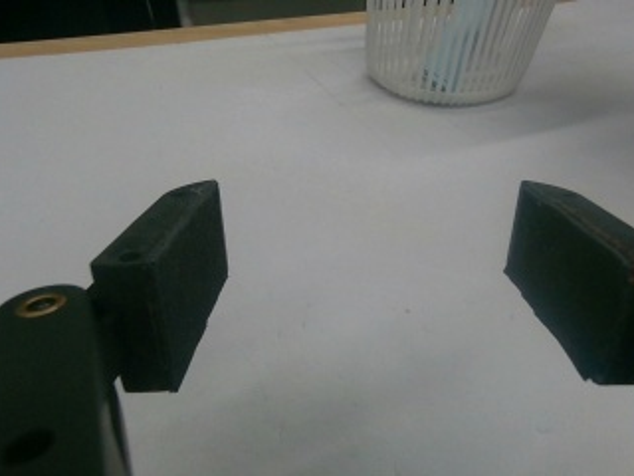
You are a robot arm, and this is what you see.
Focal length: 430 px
For point (181,147) versus point (195,270), closer to the camera is point (195,270).
For point (121,252) versus point (44,153), closer to the camera is point (121,252).
For point (438,70) versus point (242,294), closer to the camera is point (242,294).
Point (438,70) lies at a distance from point (181,147) of about 17.6cm.
Measured point to point, point (121,252) and point (242,294) are 10.3cm apart.
The distance from the camera to point (335,352) is 16.1cm.
The real-world distance between point (195,270) and point (335,352) is approximately 8.3cm.
